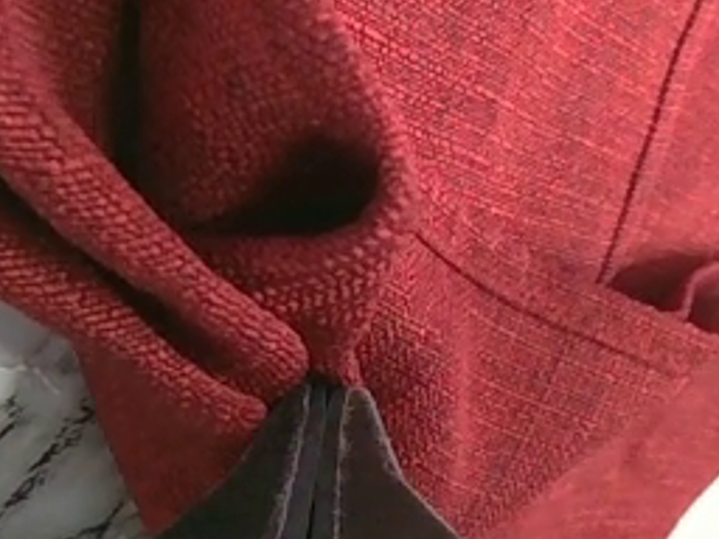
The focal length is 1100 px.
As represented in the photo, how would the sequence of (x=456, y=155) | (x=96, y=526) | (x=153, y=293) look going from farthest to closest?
(x=456, y=155)
(x=96, y=526)
(x=153, y=293)

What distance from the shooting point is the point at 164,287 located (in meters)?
0.112

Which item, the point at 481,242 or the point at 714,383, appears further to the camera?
the point at 714,383

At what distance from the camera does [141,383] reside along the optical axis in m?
0.119

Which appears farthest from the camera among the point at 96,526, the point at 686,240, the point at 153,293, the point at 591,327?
the point at 686,240

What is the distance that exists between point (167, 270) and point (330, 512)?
30 millimetres

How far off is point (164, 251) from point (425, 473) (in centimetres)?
7.7

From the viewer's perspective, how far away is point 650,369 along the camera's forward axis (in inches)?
8.71

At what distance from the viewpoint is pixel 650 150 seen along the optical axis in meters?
0.208

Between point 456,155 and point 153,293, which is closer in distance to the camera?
point 153,293

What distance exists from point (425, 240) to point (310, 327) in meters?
0.035

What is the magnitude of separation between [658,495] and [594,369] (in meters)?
0.079

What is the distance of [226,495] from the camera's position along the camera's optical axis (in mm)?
104

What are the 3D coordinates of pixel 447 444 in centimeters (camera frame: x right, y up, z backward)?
(1.4, -2.8, -17.5)

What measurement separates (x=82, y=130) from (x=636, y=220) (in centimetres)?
13.0

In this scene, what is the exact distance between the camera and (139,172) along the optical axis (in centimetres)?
12.1

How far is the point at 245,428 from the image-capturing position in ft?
0.413

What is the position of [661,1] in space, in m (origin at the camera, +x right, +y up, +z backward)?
(0.054, 0.048, -0.196)

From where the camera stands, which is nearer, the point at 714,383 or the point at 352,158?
the point at 352,158

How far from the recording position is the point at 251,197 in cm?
12.2

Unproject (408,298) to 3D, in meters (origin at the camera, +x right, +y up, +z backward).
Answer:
(0.007, -0.004, -0.158)

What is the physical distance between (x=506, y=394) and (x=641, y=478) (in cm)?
8.9

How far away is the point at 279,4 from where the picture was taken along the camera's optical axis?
0.111m
